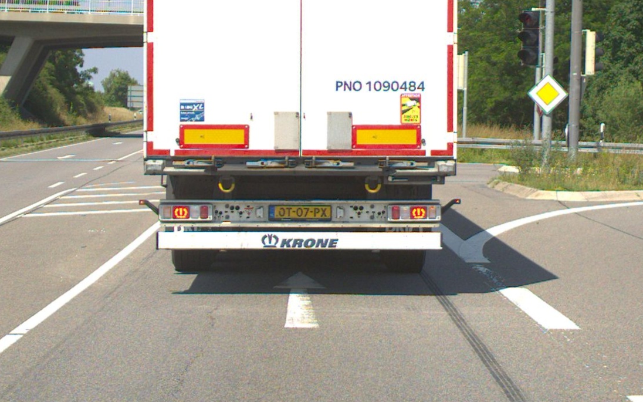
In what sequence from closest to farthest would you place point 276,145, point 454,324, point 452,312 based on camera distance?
point 454,324 → point 452,312 → point 276,145

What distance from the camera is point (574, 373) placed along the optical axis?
1161 centimetres

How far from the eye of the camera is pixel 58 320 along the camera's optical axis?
1417cm

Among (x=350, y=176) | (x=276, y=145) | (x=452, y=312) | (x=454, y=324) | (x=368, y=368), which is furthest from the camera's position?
(x=350, y=176)

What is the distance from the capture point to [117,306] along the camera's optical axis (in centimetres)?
1517

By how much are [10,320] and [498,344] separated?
3469mm

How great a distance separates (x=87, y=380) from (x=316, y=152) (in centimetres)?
557

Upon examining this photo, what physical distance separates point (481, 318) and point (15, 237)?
30.9 feet

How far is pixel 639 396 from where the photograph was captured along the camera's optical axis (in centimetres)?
1078

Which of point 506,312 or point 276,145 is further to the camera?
point 276,145

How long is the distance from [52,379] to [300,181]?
7.43 metres

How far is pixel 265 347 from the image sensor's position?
41.4ft

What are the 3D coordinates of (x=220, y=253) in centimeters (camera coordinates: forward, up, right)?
(1900, -49, -95)

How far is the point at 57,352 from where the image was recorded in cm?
1197

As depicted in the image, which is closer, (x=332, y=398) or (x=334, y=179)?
(x=332, y=398)

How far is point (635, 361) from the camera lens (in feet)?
39.8

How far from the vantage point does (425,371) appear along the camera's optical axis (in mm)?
11564

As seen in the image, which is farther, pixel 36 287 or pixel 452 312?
pixel 36 287

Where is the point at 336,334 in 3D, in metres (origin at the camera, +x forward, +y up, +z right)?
(13.43, -0.89, 0.10)

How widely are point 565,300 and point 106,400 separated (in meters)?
6.53

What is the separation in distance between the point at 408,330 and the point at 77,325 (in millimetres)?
2260

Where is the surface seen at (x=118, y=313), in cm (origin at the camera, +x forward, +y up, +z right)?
(1466, -81, -148)

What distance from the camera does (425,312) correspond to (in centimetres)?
1519
